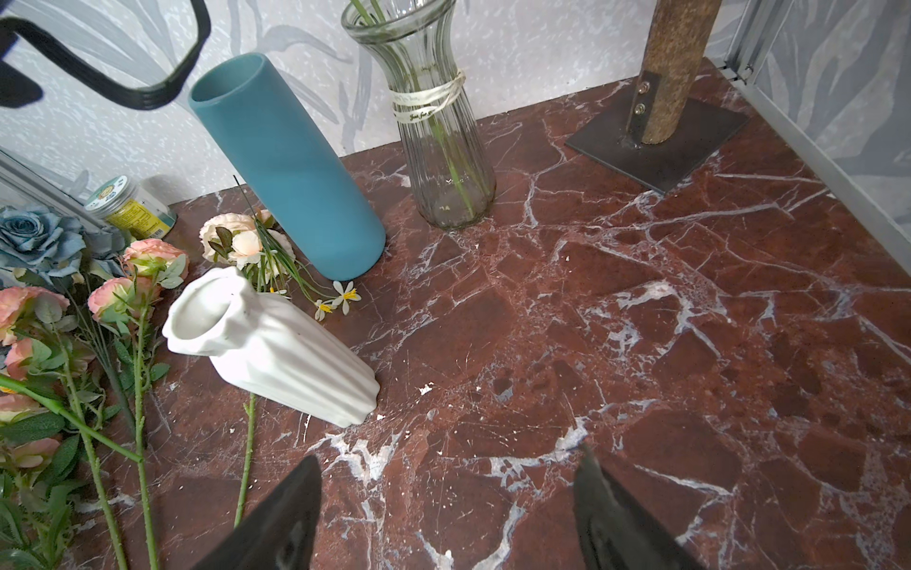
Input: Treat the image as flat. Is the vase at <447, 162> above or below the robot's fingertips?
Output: Above.
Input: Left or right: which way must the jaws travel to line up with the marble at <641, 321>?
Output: Right.
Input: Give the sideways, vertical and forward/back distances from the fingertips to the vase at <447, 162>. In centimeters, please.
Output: 0.1 centimetres to the left, 4.8 centimetres up, 29.2 centimetres forward.
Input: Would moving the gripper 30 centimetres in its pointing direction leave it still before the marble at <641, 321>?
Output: No.
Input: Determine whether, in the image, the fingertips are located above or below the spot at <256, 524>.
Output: Above.
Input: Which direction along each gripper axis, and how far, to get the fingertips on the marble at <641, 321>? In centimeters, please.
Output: 17.9 centimetres to the right, 7.0 centimetres down, 18.9 centimetres forward.
